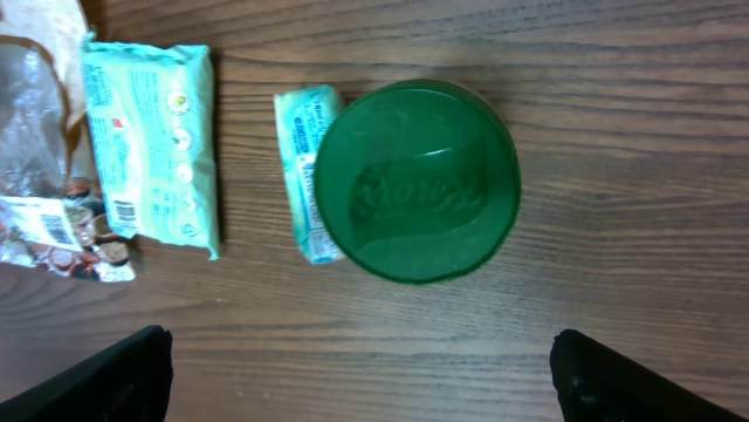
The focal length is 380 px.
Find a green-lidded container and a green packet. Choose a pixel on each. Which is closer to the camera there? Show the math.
Green-lidded container: at (417, 170), depth ~ 11.6 cm
Green packet: at (149, 82), depth ~ 19.4 cm
Compare the depths: 11.6 < 19.4
Answer: green-lidded container
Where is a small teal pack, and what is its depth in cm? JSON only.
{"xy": [308, 107], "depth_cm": 15.3}
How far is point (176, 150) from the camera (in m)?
0.207
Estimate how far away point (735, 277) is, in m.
0.177
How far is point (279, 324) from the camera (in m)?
0.259
